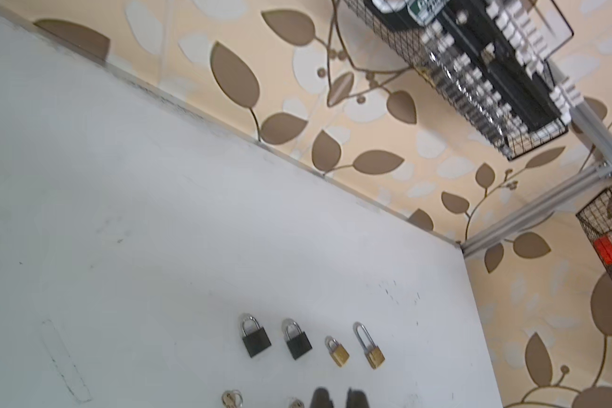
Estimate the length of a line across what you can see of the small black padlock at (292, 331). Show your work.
True span ≈ 5.6 cm
Edges: (286, 319), (303, 354)
Apparent span = √((303 - 286)² + (354 - 319)²) = 39 px
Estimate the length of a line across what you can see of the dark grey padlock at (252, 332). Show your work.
True span ≈ 5.3 cm
Edges: (245, 315), (261, 351)
Apparent span = √((261 - 245)² + (351 - 315)²) = 39 px
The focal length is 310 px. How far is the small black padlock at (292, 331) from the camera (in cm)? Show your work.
Distance from the camera = focal length × true span / apparent span = 310 × 5.6 / 39 = 44.5 cm
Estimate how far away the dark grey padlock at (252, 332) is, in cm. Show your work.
Distance from the camera = focal length × true span / apparent span = 310 × 5.3 / 39 = 42.1 cm
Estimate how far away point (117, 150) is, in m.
0.459
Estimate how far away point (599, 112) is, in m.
0.632
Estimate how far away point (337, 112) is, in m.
0.623
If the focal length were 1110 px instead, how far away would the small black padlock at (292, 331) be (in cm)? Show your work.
Distance from the camera = focal length × true span / apparent span = 1110 × 5.6 / 39 = 159.4 cm
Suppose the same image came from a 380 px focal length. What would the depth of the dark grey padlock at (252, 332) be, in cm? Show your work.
Distance from the camera = focal length × true span / apparent span = 380 × 5.3 / 39 = 51.6 cm
